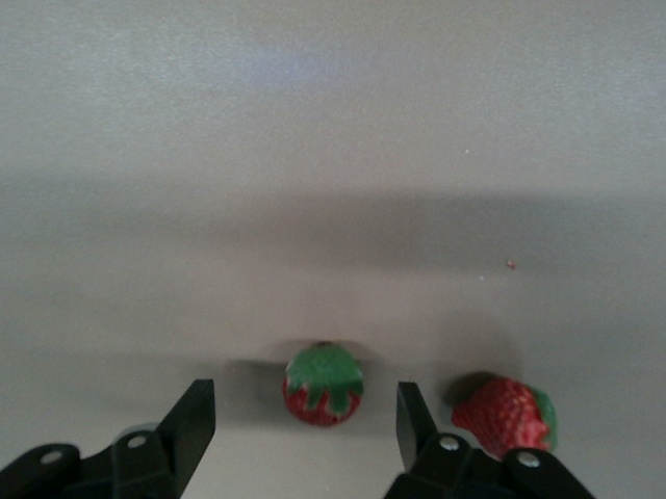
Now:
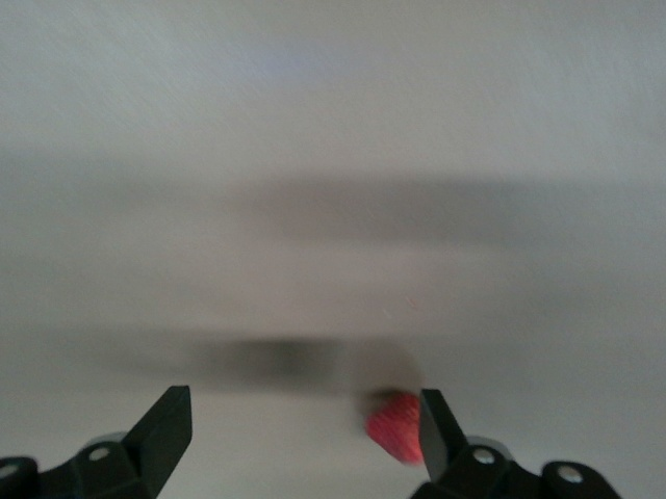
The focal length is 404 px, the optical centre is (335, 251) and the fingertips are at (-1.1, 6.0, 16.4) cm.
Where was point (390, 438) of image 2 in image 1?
[487, 427]
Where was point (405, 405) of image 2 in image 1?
[510, 393]
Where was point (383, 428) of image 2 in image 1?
[479, 418]
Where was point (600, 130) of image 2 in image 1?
out of view
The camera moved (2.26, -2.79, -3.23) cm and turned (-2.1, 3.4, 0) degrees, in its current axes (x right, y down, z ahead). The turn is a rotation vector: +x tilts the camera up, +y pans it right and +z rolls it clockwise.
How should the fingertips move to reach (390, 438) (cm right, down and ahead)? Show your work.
Same point in image 1: (487, 427)
Lens distortion: small
Corrected for the turn = (487, 427) rotated by (2.1, -3.4, 0) degrees = (458, 406)
Parallax in x = 458 - 390 = 68 px
Pixels from centre = 458 - 335 = 123 px
Depth = (focal length * move right - pixels from centre * move ahead) / parallax = (404 * 2.26 - 123 * (-3.23)) / 68 = (913.04 - (-397.29)) / 68 = 1310.33 / 68 = 19.3 cm
Right of the camera: about 2.6 cm
Down from the camera: about 9.1 cm
From the fingertips = (right, down, depth) - fingertips = (2.6, 9.1, 19.3) - (-1.1, 6.0, 16.4) = (3.7, 3.1, 2.9) cm
Between the fingers? no
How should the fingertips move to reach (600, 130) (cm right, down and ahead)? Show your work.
Same point in image 1: out of view, so can't triangulate
Depth by eye: about 18.2 cm
Right of the camera: about 12.1 cm
Down from the camera: about -5.5 cm
From the fingertips = (right, down, depth) - fingertips = (12.1, -5.5, 18.2) - (-1.1, 6.0, 16.4) = (13.2, -11.5, 1.8) cm
Between the fingers? no
